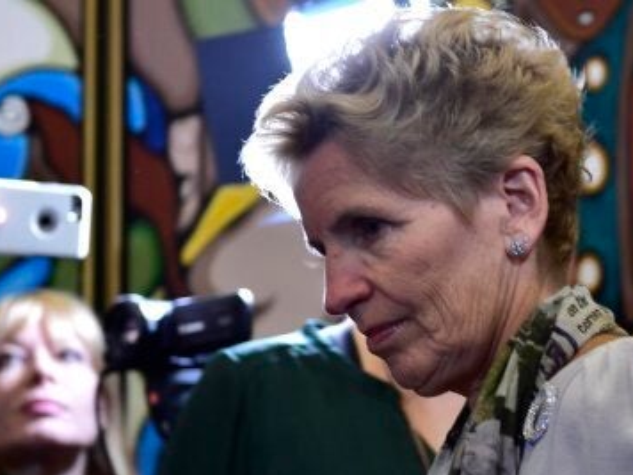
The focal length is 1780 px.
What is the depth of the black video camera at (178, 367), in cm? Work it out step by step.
Opposite edges: (103, 329), (253, 329)
Actual span ≈ 20.3 cm
Span in pixels = 253 - 103 = 150 px
Depth = focal length · actual span / span in pixels = 1780 · 20.3 / 150 = 240.9 cm
